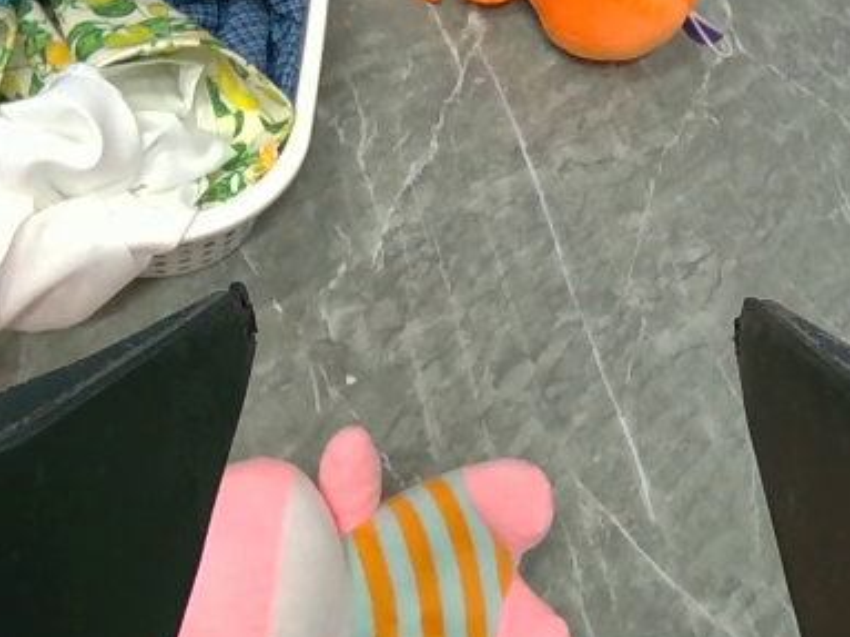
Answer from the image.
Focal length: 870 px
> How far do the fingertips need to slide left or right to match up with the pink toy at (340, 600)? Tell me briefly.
6.5 cm to the left, more or less.
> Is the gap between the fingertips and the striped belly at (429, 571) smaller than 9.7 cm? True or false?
false
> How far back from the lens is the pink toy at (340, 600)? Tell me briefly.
Approximately 32.8 cm.
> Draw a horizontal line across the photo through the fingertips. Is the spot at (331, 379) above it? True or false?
False.
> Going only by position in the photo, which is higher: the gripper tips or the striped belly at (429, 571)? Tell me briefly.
The gripper tips are higher in the photo.
